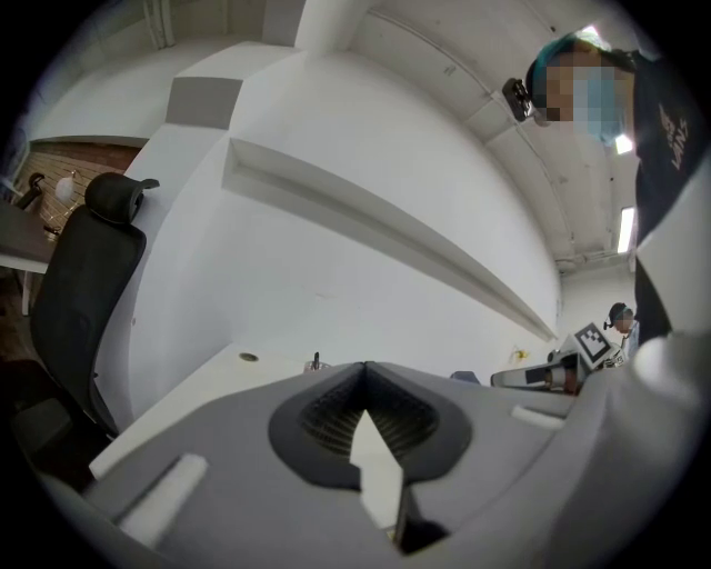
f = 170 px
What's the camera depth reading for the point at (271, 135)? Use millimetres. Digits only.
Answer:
493
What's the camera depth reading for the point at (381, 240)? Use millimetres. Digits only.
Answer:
805
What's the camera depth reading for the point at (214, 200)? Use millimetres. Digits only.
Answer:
544
